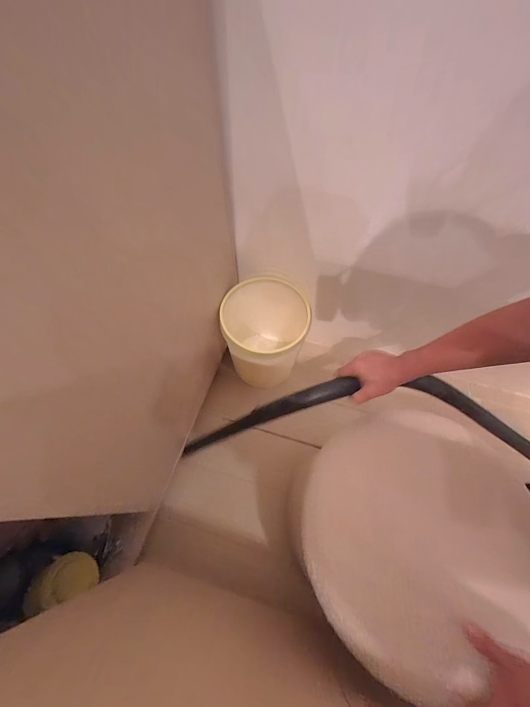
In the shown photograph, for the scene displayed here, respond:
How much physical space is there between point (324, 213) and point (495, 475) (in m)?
0.568

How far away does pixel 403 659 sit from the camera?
1.154 ft

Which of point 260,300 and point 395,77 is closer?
point 395,77

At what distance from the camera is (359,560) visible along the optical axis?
408mm

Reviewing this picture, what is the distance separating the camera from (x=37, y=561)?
0.518 metres

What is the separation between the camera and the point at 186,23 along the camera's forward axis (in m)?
0.408

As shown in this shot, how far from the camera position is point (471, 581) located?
390 millimetres

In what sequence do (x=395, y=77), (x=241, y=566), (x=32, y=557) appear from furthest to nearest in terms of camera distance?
(x=241, y=566) → (x=32, y=557) → (x=395, y=77)

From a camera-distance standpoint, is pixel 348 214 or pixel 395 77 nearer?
pixel 395 77

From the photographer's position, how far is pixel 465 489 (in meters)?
0.440

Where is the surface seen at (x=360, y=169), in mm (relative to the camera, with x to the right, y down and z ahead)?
(162, -311, 469)

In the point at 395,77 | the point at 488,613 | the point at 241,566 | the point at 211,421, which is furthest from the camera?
the point at 211,421

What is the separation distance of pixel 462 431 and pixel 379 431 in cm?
14.7

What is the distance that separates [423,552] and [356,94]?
0.614m

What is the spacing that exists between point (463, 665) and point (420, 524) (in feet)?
0.487

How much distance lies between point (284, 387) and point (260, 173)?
0.623 meters

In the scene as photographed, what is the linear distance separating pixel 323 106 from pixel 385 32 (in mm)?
147

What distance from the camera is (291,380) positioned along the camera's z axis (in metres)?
0.934

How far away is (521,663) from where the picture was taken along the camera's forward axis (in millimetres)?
327

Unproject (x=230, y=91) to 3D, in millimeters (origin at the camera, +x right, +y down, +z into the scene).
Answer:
(-64, -492, 519)

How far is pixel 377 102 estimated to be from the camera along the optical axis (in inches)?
13.00

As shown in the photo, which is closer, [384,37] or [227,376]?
[384,37]

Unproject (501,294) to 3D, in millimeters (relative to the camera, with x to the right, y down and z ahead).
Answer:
(526, -132, 615)
